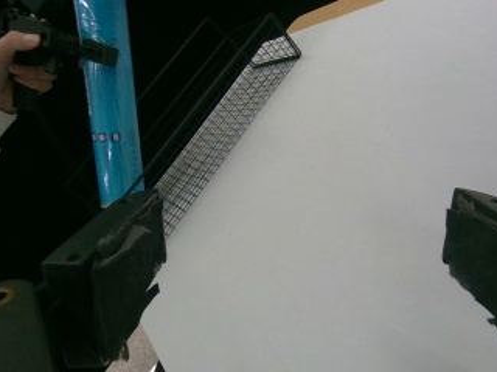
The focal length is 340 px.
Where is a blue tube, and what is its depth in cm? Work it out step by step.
Location: (101, 84)
Endpoints: (89, 103), (133, 98)
Apparent span = √((133 − 89)² + (103 − 98)²) = 44 px
True span ≈ 5.3 cm
Depth = focal length × true span / apparent span = 340 × 5.3 / 44 = 41.0 cm
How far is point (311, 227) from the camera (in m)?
0.288
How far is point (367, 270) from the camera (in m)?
0.230
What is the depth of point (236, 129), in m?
0.494
